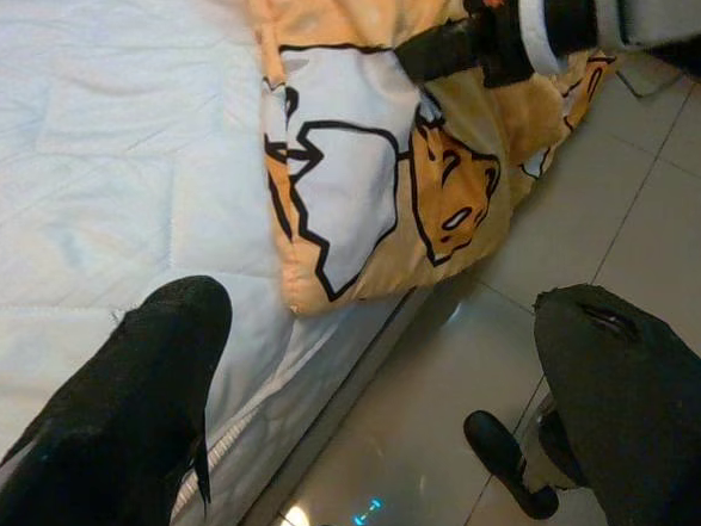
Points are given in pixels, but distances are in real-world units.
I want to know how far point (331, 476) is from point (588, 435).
30.9 inches

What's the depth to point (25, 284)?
10.6 inches

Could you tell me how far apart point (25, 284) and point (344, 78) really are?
9.2 inches

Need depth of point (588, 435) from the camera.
3.2 inches

